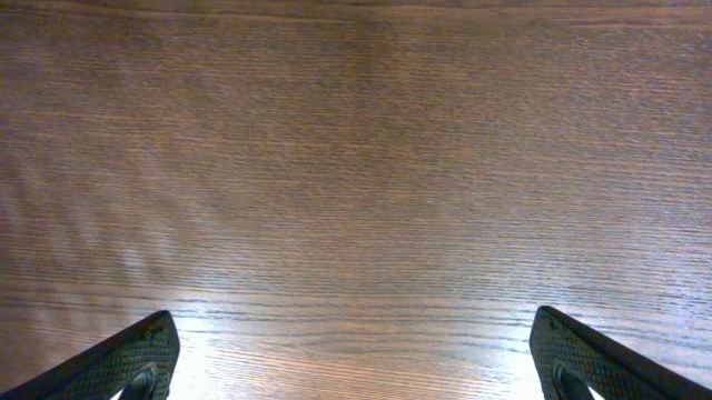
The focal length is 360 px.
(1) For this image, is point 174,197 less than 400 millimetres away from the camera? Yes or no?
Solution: Yes.
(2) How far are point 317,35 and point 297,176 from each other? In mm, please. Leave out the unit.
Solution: 64
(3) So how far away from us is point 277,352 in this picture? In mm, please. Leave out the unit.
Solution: 208
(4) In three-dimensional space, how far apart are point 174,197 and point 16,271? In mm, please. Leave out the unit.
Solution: 120
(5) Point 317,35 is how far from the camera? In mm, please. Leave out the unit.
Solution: 154
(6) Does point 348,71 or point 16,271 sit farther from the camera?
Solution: point 16,271
